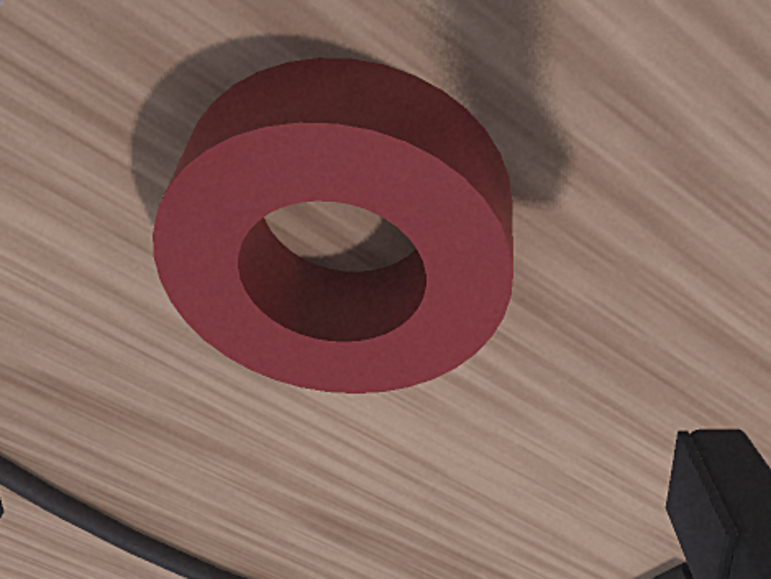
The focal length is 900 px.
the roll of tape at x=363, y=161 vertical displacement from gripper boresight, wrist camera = Up 1.4 inches
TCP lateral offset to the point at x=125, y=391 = Left 2.1 inches
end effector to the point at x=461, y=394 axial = 2.7 inches
